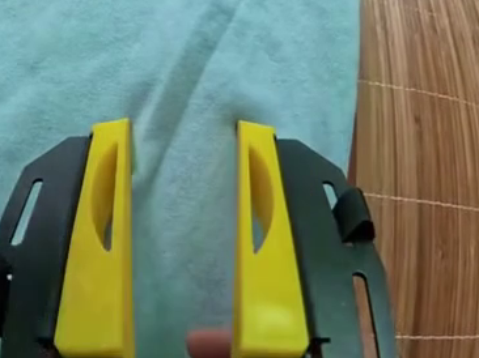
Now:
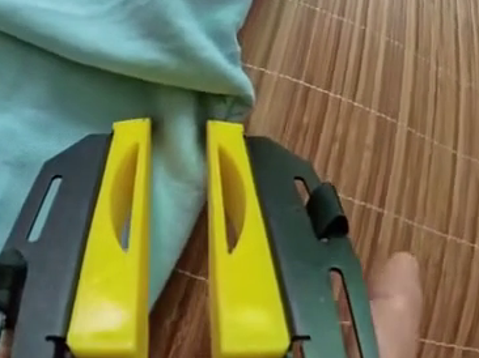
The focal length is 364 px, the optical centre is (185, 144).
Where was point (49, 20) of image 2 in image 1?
out of view
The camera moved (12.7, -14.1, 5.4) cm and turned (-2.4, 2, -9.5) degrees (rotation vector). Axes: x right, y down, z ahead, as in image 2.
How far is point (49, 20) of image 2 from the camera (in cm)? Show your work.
Same point in image 1: out of view, so can't triangulate
Estimated depth ≈ 16.9 cm
